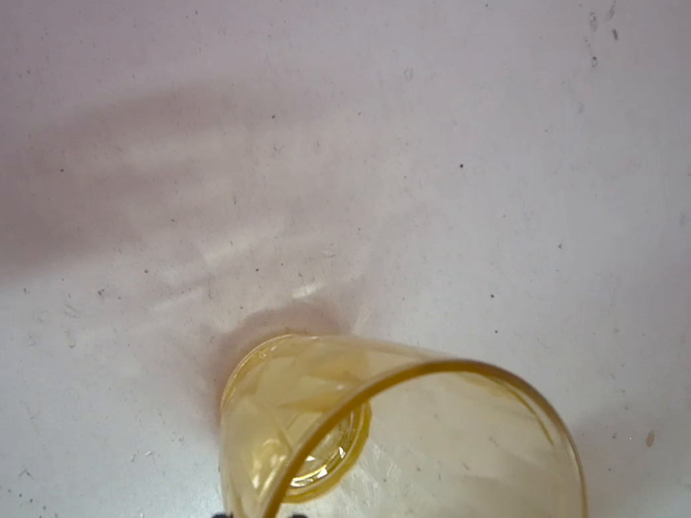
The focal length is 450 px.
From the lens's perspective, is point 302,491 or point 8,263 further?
point 302,491

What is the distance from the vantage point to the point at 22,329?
130 millimetres

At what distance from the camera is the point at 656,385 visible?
0.270 metres

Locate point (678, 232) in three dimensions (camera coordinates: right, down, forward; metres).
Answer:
(0.167, -0.011, 0.271)

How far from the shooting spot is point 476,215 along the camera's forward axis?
212mm

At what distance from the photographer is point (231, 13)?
16.1 cm

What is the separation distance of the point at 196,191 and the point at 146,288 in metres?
0.038

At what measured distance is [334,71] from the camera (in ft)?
0.591

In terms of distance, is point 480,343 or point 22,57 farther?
point 480,343

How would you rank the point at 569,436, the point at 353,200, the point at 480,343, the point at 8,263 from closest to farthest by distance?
the point at 8,263 < the point at 353,200 < the point at 480,343 < the point at 569,436

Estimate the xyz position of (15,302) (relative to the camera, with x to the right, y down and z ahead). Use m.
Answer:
(-0.110, 0.013, 0.129)

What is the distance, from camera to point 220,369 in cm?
16.2

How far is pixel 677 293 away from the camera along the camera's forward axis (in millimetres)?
272

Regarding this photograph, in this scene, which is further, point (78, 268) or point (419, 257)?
point (419, 257)

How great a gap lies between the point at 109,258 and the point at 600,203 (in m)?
0.227

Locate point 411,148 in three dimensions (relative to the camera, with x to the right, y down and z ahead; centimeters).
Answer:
(2.5, -4.2, 19.7)

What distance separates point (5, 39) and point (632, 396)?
0.316 metres

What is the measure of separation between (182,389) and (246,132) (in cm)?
9.3

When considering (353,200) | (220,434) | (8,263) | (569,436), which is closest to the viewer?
(8,263)

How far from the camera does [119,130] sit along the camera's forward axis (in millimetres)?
144

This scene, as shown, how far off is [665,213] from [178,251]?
0.808 ft

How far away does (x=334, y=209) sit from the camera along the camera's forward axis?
0.596 ft

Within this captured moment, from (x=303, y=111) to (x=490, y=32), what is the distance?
93mm
